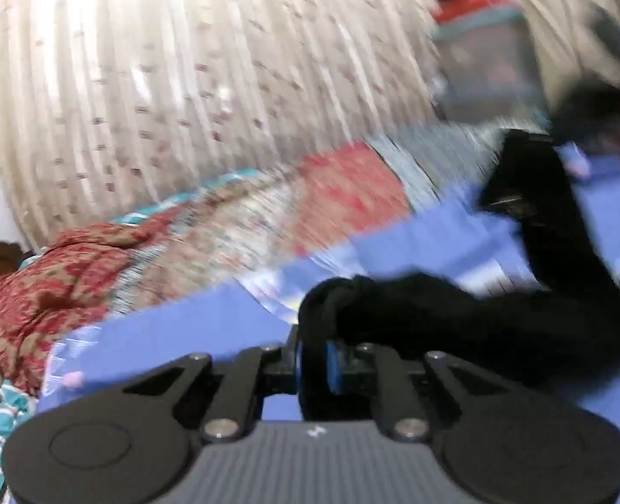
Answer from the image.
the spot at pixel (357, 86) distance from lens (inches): 45.0
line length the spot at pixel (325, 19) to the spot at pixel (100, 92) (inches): 35.8
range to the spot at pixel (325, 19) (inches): 39.6
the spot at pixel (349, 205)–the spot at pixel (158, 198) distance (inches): 33.5
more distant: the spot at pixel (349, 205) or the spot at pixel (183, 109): spot at pixel (183, 109)
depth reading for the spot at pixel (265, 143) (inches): 45.8
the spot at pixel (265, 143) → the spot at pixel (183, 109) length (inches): 13.6
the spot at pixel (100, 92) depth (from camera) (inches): 36.6
